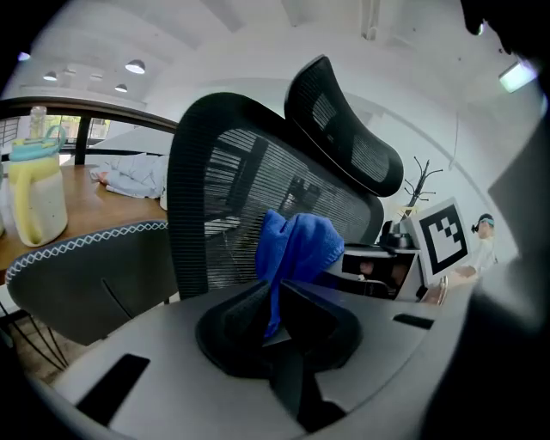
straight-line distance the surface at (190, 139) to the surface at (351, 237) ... 40.6 centimetres
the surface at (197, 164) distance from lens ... 11.8 centimetres
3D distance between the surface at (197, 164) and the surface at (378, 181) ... 37.1 centimetres
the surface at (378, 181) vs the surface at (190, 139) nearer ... the surface at (190, 139)
